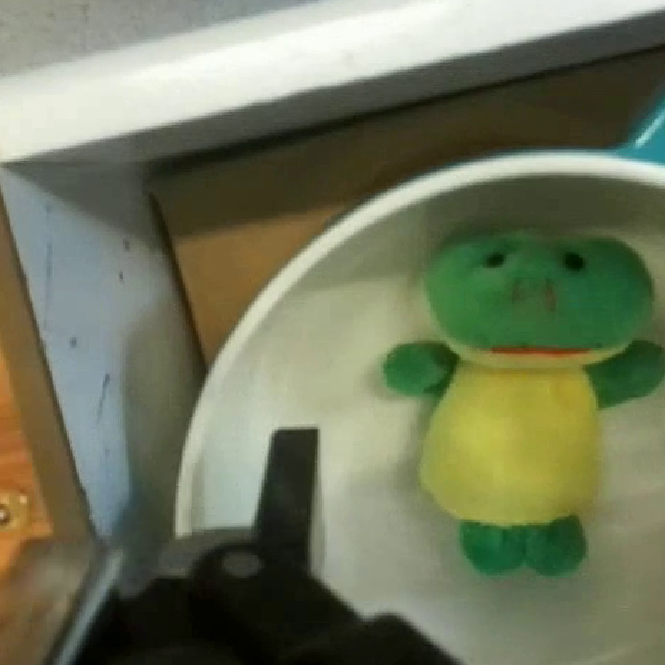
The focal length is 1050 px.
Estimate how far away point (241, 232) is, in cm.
22.4
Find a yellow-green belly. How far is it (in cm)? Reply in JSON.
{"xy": [516, 429], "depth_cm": 19.5}
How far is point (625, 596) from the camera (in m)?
0.210
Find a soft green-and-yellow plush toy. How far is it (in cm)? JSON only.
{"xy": [542, 300], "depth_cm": 18.2}
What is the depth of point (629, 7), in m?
0.142
